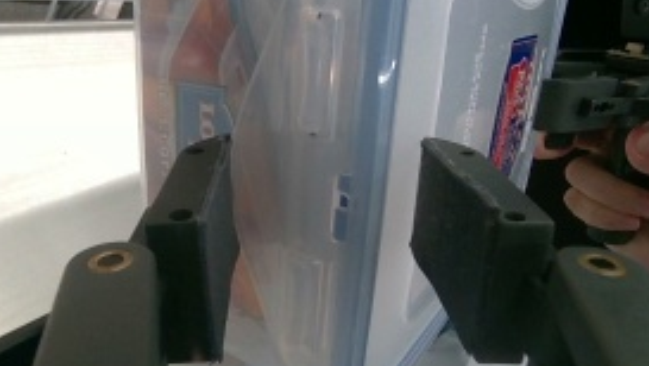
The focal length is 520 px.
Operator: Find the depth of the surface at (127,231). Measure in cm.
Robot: 38.8 centimetres
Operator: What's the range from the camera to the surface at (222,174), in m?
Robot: 0.105 metres
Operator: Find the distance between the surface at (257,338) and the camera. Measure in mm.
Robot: 160 millimetres
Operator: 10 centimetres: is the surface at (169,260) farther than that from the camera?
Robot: no
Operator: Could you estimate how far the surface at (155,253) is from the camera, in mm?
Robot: 82 millimetres
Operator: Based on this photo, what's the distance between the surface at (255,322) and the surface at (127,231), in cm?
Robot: 26.2 centimetres
